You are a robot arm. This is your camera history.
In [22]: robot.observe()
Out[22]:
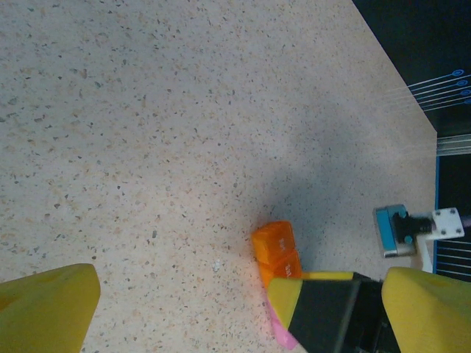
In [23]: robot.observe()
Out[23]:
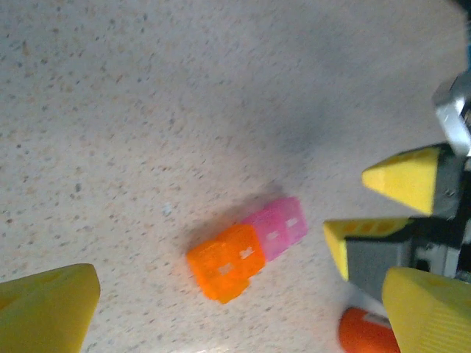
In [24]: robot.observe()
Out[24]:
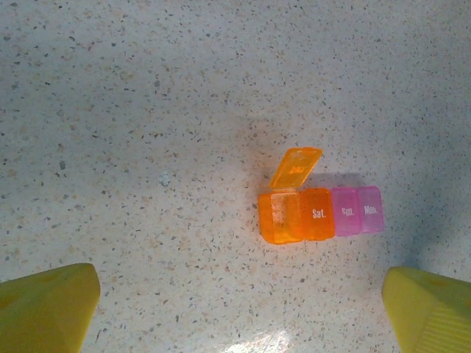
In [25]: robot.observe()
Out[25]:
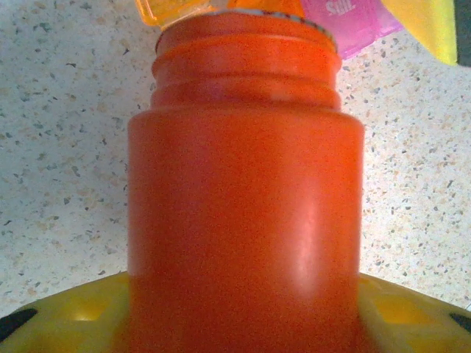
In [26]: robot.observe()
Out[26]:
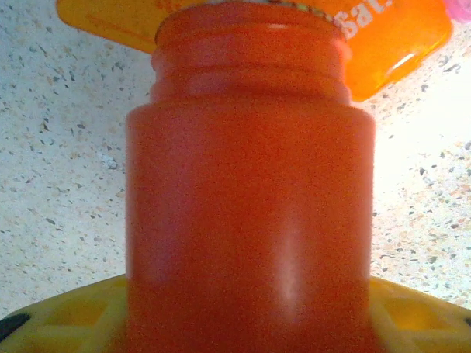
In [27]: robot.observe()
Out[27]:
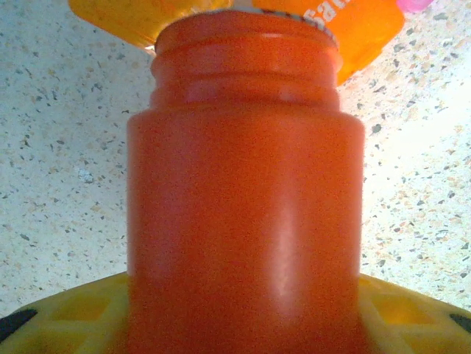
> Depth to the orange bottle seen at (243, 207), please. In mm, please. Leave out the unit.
50
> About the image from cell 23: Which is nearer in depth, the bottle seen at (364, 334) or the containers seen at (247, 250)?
containers
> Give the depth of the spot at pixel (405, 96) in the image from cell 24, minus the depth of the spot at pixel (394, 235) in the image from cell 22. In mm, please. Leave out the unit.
98
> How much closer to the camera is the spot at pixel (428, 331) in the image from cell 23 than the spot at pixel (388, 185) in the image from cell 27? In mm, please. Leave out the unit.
57
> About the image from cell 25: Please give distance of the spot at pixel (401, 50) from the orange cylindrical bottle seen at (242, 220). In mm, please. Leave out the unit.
156
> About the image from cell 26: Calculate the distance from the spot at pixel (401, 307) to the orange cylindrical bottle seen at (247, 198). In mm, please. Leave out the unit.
46
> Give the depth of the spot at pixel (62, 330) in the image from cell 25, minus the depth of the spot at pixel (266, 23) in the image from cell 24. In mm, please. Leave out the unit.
-204
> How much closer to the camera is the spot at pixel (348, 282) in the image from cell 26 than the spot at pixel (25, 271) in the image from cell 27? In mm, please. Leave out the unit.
124
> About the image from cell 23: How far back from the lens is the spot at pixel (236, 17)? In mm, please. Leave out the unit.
274
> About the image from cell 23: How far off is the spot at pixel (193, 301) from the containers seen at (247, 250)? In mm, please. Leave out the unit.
60
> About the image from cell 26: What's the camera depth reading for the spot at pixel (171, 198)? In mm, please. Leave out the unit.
52
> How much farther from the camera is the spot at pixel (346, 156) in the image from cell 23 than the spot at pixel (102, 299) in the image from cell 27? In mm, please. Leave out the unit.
283
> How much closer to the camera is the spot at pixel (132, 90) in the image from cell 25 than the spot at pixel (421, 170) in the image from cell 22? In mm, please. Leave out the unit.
513
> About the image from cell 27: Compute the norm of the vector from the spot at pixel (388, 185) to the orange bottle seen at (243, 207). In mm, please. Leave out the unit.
102
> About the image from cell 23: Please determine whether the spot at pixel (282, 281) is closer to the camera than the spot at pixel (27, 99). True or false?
false
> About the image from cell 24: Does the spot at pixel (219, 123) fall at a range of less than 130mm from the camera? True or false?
false
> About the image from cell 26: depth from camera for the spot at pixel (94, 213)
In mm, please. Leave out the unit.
163
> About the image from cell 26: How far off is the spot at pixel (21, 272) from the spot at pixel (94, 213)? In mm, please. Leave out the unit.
95
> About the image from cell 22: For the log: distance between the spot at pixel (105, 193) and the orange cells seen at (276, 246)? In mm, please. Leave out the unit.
150
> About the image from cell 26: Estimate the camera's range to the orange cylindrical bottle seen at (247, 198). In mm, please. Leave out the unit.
49
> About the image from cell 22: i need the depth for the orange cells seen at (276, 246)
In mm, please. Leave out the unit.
256
